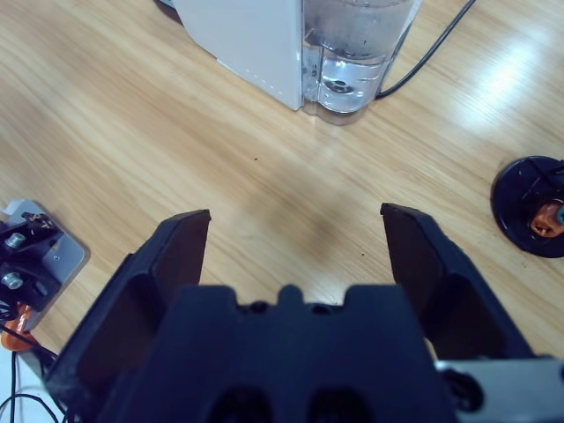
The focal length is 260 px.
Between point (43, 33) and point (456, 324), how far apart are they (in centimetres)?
57.0

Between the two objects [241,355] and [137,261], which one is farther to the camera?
[137,261]

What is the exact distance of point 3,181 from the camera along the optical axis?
1.021ft

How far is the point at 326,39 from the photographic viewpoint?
0.206 m

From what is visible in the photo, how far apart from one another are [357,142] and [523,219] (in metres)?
0.188

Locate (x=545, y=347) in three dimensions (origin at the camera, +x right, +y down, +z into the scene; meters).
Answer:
(0.254, 0.122, 0.250)

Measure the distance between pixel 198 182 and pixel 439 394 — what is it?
0.297 metres

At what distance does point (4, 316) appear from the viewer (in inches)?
9.92

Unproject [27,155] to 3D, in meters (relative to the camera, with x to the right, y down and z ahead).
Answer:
(-0.325, -0.086, 0.316)

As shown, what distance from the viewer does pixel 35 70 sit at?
33.9cm

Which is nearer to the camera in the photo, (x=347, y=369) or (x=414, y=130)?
(x=347, y=369)

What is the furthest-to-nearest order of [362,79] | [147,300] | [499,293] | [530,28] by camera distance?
1. [530,28]
2. [499,293]
3. [362,79]
4. [147,300]

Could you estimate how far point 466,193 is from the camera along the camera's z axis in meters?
0.283

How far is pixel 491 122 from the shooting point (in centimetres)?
29.7

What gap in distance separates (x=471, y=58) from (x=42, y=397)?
61.8 centimetres

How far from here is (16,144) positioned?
1.049 feet

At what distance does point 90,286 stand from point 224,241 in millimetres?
153

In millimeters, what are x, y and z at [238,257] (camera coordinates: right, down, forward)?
(-55, 36, 281)

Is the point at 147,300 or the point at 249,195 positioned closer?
the point at 147,300

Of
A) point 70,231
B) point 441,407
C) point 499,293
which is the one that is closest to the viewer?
point 441,407

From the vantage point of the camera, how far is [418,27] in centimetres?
32.3

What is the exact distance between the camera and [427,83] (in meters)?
0.309

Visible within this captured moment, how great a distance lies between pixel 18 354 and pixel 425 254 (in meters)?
0.411
